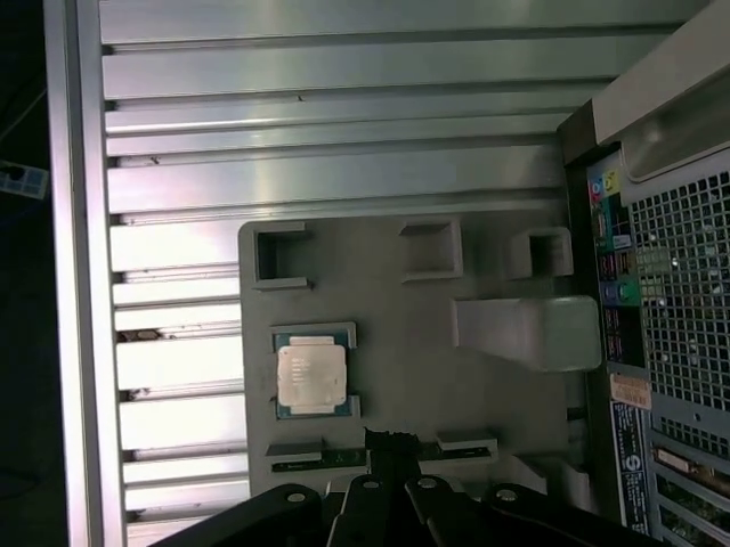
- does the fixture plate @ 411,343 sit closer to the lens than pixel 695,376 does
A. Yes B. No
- B
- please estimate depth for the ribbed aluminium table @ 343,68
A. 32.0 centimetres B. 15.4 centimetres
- A
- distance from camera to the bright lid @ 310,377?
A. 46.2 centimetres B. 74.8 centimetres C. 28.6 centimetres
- C
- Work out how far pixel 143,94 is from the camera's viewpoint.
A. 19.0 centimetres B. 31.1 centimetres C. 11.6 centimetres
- B
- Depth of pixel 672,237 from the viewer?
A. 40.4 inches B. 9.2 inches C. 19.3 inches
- B
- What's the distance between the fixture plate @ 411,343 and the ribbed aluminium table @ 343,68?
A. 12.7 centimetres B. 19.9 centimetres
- B
